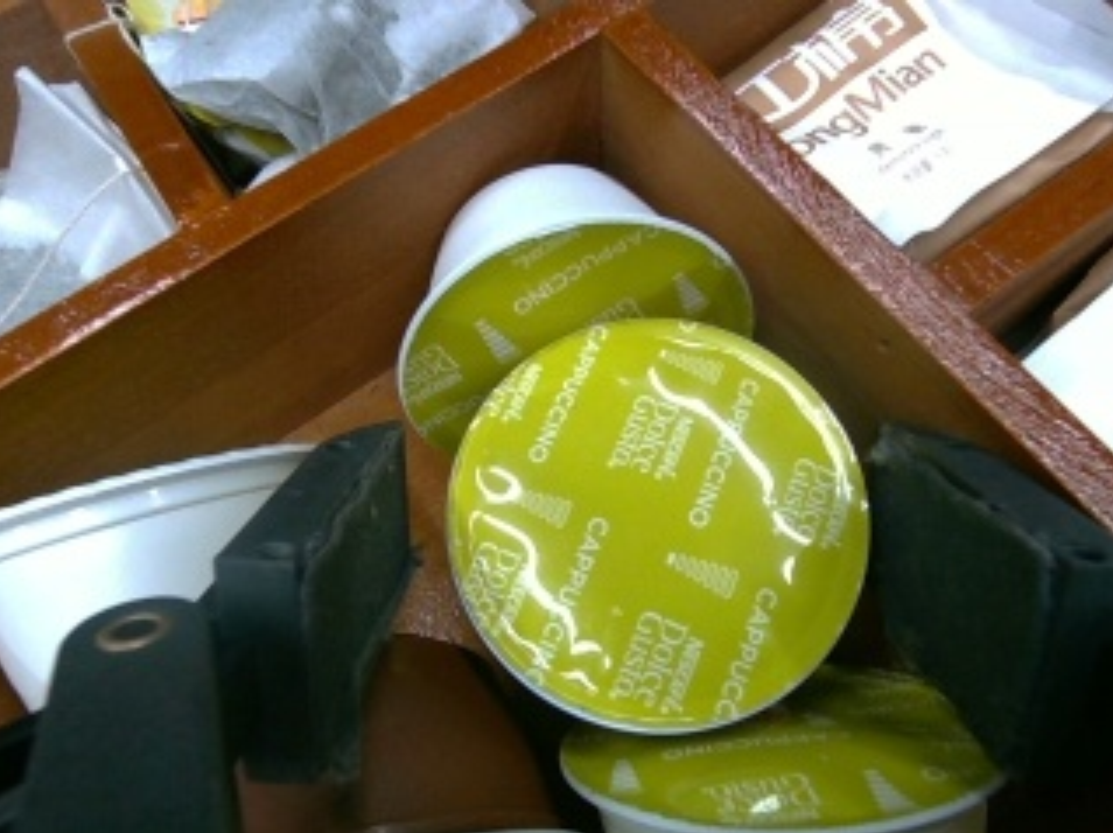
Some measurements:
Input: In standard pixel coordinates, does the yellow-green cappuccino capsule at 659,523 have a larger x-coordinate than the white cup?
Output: Yes.
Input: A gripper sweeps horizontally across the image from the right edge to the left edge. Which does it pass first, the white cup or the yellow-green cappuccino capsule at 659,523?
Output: The yellow-green cappuccino capsule.
